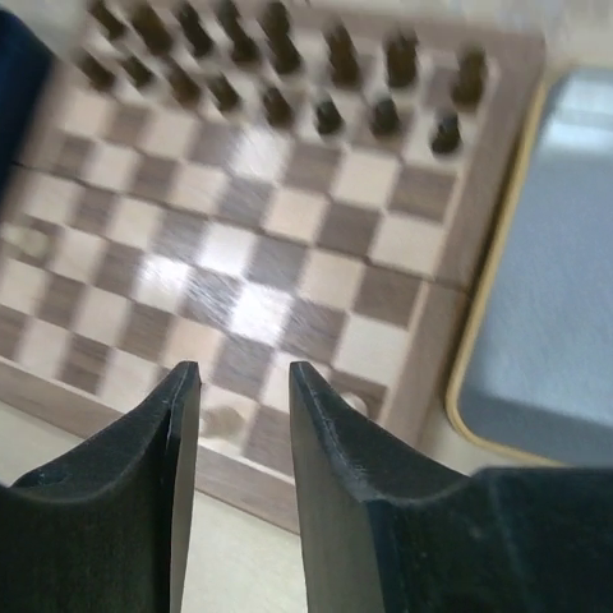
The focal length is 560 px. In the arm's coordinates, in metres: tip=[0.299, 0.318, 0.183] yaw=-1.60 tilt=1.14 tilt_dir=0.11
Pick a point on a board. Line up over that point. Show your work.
Board: pixel (263, 245)
Where the gripper would land: (328, 405)
Error right in the picture ≈ -0.032 m
Error up in the picture ≈ 0.088 m
Picture right, in the arm's axes = (cos(yaw), sin(yaw)) = (cos(-1.60), sin(-1.60)) = (-0.029, -1.000)
Picture up, in the arm's axes = (-sin(yaw), cos(yaw)) = (1.000, -0.029)
Move = error right · picture right + error up · picture up = -0.032 · (-0.029, -1.000) + 0.088 · (1.000, -0.029) = (0.089, 0.029) m
New position = tip + move = (0.299, 0.318) + (0.089, 0.029) = (0.388, 0.347) m
Length of the move = √(0.089² + 0.029²) = 0.094 m
Lined up already (within 0.02 m)? 0.094 ≥ 0.02, so no
